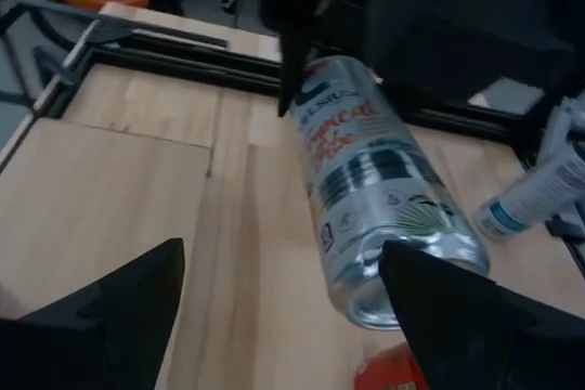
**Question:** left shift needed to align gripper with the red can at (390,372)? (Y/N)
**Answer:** N

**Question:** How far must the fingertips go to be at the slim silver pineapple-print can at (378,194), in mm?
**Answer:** roughly 40 mm

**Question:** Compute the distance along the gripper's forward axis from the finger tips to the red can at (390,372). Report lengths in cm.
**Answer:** 10.9 cm more.

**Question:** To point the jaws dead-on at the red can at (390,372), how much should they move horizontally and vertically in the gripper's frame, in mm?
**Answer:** You'd move 88 mm to the right and 160 mm down.

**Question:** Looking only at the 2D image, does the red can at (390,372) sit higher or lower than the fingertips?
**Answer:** In the 2D image, the red can at (390,372) appears lower than the fingertips.

